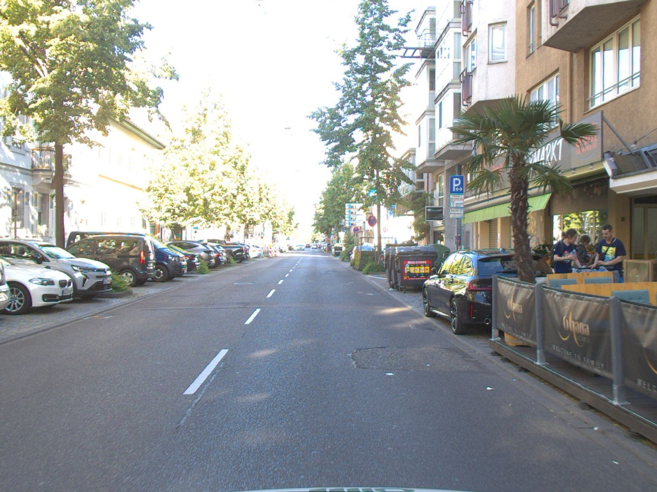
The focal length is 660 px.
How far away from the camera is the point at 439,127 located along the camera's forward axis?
111 ft

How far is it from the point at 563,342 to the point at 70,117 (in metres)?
15.4

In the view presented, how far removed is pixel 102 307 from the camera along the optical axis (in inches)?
656

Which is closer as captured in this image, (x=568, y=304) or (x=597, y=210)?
(x=568, y=304)

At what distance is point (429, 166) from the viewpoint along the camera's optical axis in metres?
37.9

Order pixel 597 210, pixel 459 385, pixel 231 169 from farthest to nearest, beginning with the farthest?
pixel 231 169 → pixel 597 210 → pixel 459 385

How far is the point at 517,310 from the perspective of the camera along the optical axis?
8.71 m

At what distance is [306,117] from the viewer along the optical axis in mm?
36502

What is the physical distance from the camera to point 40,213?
30525 millimetres

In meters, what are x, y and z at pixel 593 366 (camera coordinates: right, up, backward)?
(2.57, -1.12, -6.45)

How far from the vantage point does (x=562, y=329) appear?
728cm

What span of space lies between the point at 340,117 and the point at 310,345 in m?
27.1

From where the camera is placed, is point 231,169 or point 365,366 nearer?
point 365,366

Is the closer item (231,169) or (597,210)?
(597,210)

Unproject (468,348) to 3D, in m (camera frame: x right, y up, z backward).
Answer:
(2.19, -1.53, -10.42)

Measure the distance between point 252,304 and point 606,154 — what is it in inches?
360

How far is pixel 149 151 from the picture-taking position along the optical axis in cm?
4973

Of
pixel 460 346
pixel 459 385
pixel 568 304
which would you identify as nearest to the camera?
pixel 568 304

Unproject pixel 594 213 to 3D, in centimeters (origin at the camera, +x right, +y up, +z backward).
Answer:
(717, 83, -1784)

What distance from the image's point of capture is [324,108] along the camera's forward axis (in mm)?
35764

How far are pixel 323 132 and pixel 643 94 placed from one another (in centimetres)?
2102

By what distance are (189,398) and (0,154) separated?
74.7ft

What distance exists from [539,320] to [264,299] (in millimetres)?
11051
